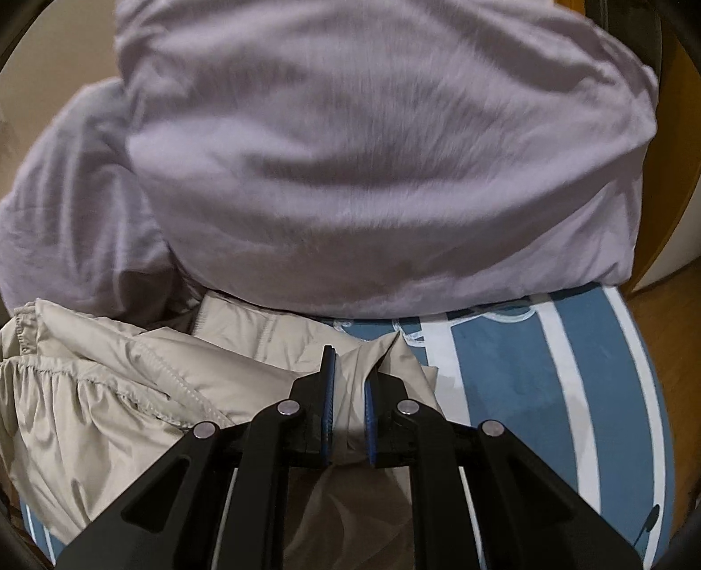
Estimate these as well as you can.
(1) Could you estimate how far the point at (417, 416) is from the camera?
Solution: The point at (417, 416) sits about 7.2 centimeters away.
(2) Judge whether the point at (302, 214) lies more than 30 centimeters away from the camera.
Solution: No.
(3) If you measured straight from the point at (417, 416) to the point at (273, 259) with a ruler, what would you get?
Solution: 17.1 centimeters
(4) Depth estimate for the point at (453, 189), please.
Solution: Around 17.4 centimeters.
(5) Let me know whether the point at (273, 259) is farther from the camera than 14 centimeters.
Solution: Yes.
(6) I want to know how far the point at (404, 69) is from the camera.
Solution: The depth is 13.3 centimeters.
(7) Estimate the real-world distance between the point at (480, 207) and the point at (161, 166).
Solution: Best guess: 25.6 centimeters.
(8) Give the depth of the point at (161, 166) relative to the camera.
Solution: Approximately 17.5 centimeters.
